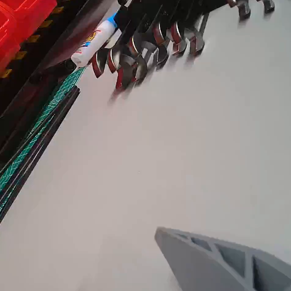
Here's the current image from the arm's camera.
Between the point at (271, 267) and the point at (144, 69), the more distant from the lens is the point at (144, 69).
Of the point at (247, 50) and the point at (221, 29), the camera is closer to the point at (247, 50).
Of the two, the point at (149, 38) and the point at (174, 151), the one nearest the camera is the point at (174, 151).
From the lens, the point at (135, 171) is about 8 in away.
